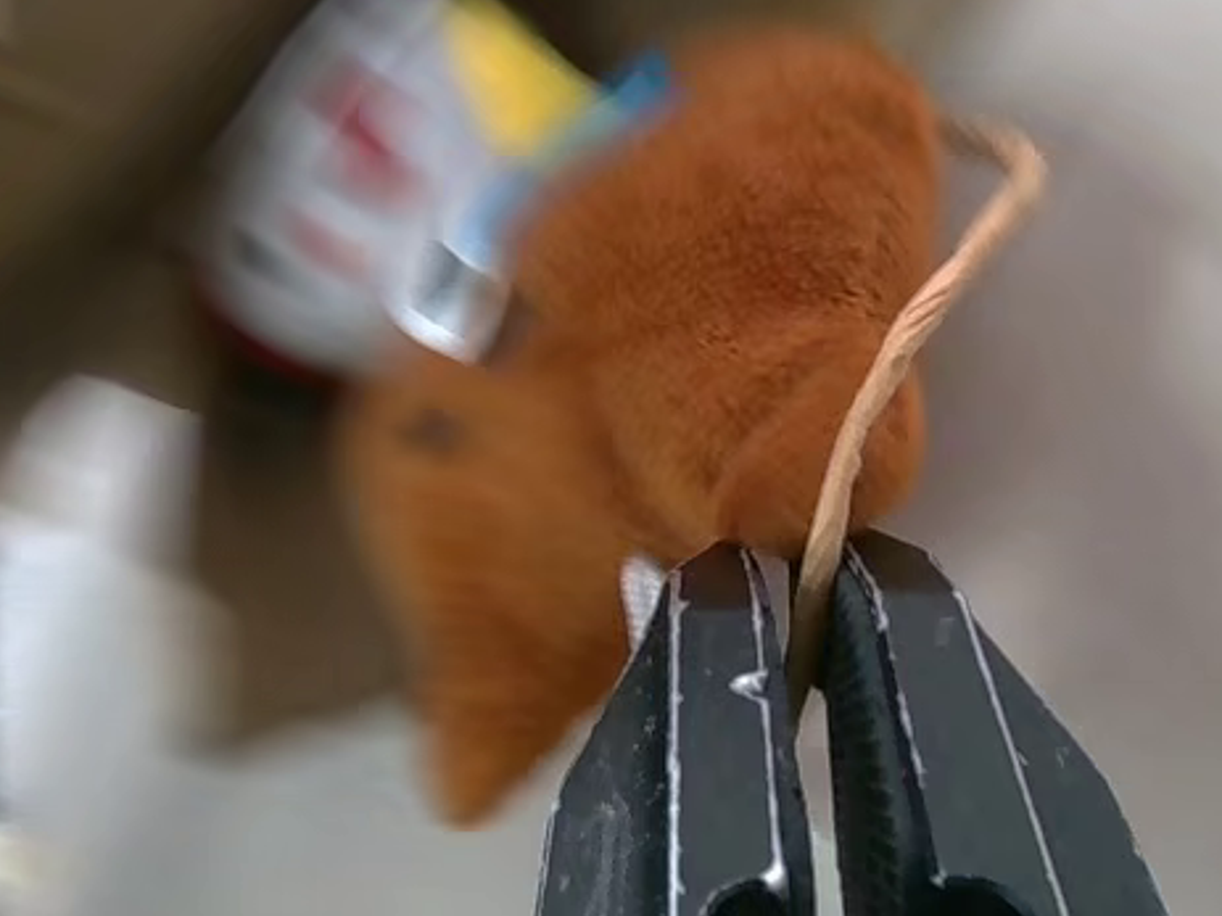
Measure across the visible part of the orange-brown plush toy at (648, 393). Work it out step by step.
Actual span ≈ 8.7 cm
Endpoints: (413, 645), (926, 98)
Span in pixels = √((926 - 413)² + (645 - 98)²) = 750 px
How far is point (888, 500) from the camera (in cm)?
9.4
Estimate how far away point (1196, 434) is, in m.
0.117
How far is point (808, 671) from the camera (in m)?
0.089
